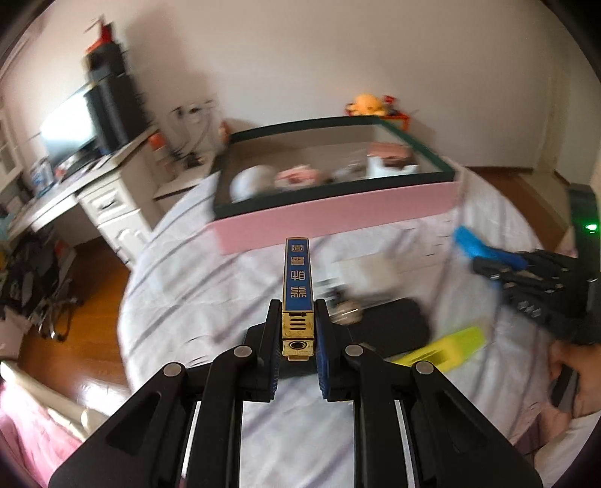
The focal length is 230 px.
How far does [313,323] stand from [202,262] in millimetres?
171

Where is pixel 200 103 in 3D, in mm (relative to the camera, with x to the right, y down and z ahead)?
(-512, -782, 1013)

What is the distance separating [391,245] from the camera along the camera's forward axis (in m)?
0.221

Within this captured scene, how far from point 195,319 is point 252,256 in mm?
85

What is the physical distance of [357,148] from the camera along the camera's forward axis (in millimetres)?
380

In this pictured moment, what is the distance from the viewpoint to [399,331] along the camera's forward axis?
0.492 ft

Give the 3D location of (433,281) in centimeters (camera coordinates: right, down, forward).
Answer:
(12.8, 3.2, 18.4)

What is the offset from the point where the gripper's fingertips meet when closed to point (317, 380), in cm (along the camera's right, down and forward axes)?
(1.6, 5.8, 1.1)

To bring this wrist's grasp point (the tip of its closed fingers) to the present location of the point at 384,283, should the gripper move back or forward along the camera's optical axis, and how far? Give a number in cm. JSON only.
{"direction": "forward", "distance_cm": 3.7}

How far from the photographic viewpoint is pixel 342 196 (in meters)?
0.213

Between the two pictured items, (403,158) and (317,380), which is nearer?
(317,380)

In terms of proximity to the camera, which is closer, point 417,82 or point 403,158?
point 403,158

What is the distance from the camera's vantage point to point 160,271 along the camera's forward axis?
22.9cm

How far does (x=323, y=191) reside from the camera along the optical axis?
0.208 meters

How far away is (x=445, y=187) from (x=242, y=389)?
27.0 centimetres

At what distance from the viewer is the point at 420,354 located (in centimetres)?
13.1

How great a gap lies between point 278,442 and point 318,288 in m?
0.130

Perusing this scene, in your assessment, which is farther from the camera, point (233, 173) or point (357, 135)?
point (357, 135)

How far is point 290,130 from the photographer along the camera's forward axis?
14.63 inches

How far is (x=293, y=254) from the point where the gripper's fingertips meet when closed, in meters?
0.031

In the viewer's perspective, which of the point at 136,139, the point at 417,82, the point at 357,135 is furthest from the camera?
the point at 417,82

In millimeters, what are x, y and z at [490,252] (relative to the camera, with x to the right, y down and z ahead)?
(201, 6, 176)

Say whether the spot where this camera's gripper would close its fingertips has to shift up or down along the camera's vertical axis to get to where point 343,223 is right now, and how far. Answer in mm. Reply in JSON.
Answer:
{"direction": "up", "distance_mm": 59}

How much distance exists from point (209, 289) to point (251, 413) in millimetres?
120

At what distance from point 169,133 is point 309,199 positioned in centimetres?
128.5

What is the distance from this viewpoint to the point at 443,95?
3.613 ft

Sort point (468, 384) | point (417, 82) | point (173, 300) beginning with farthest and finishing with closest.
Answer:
1. point (417, 82)
2. point (173, 300)
3. point (468, 384)
